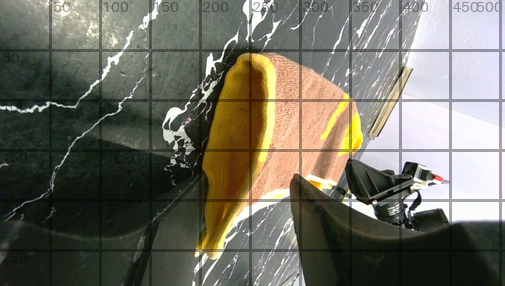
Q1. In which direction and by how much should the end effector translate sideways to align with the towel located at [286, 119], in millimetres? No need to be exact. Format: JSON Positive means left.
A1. {"left_mm": -29}

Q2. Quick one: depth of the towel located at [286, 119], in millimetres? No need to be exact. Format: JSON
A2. {"result_mm": 188}

